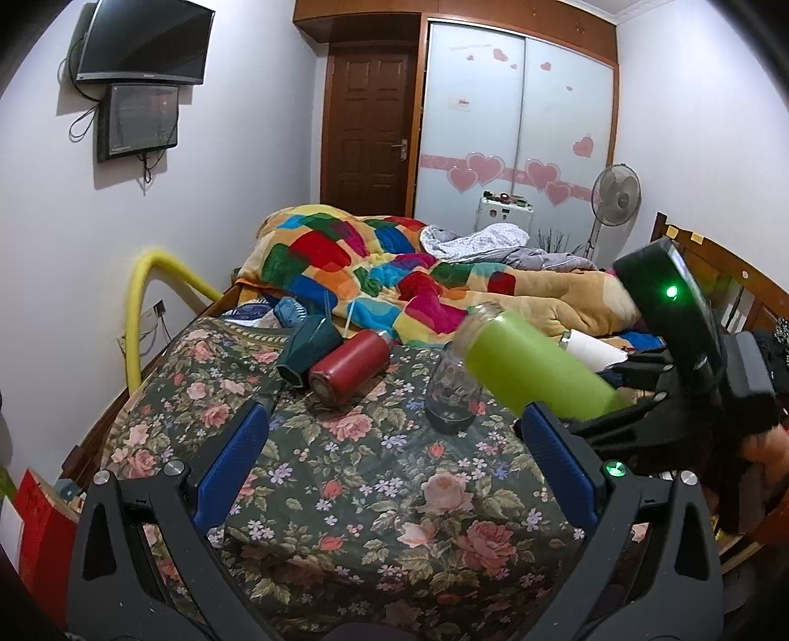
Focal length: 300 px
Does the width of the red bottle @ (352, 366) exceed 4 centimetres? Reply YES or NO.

YES

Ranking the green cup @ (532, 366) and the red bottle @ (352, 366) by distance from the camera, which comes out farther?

The red bottle

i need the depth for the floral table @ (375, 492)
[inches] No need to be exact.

11 inches

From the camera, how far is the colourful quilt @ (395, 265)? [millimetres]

951 millimetres

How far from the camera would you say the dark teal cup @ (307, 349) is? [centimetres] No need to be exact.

38 centimetres

